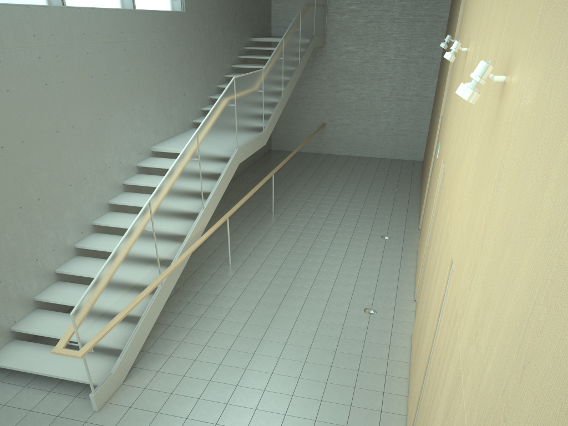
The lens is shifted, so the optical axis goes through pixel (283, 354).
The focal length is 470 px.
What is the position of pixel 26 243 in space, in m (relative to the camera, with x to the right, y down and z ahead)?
(-3.10, -1.33, 5.66)

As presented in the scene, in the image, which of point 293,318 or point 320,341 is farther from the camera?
point 293,318

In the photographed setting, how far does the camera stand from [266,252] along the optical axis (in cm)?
838

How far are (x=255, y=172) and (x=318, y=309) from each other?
7468mm

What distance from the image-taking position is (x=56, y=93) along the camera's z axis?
5.76 metres

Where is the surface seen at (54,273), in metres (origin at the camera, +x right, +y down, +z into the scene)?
(-3.03, -1.07, 6.21)

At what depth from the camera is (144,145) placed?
783 cm

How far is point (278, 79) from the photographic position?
368 inches

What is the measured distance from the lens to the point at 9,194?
5.31 metres

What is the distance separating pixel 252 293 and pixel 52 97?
3.48m

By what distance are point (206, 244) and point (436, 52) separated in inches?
355

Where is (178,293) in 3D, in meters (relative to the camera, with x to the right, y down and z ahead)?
(-1.59, -0.91, 7.08)

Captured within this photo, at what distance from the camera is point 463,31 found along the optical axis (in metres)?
5.69

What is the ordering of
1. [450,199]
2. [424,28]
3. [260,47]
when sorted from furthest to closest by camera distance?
[424,28] > [260,47] > [450,199]

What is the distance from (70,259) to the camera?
6.47m

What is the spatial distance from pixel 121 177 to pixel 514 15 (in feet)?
20.7

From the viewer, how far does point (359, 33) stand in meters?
12.7

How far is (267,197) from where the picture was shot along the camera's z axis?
11.0 meters

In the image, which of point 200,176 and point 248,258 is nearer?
point 200,176

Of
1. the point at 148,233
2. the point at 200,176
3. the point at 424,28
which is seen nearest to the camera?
the point at 148,233

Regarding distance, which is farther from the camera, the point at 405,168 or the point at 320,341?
the point at 405,168

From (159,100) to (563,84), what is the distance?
26.7 ft

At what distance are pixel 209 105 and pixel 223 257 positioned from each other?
4.05 m
